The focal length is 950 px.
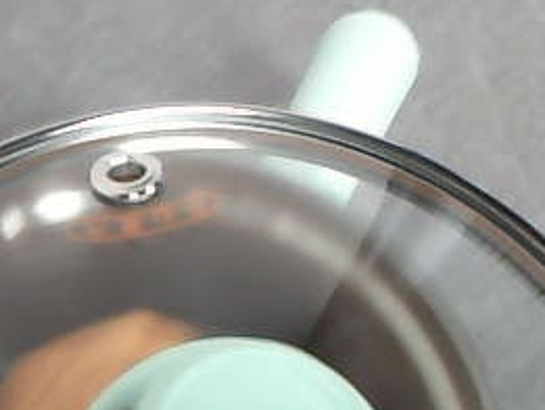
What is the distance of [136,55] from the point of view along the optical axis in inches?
16.88

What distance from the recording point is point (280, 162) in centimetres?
17.6

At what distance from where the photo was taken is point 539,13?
46.6 cm

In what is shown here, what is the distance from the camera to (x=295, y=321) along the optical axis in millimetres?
173

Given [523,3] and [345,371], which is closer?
[345,371]

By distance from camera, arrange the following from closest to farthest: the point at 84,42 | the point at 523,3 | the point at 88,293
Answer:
the point at 88,293
the point at 84,42
the point at 523,3

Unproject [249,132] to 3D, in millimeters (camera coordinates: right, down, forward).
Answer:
(-4, -13, 177)

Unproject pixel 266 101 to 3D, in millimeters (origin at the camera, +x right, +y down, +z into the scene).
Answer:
(-3, -46, 424)

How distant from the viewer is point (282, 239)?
175mm

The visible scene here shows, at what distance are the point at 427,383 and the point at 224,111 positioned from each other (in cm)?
6.2

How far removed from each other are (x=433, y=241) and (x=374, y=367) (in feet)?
0.084

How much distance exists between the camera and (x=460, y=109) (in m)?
0.432

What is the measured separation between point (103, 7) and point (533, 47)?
8.01 inches

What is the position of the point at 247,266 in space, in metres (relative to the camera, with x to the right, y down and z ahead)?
(-0.005, 0.011, 0.174)

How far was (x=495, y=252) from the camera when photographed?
0.174 m

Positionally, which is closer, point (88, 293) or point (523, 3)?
point (88, 293)

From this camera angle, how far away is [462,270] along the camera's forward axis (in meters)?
0.174

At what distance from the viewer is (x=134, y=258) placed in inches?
6.76

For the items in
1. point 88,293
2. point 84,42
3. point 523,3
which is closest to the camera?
point 88,293

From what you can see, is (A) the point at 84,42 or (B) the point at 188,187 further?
(A) the point at 84,42

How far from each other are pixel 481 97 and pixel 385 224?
27.6cm

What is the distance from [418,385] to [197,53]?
29.0 centimetres
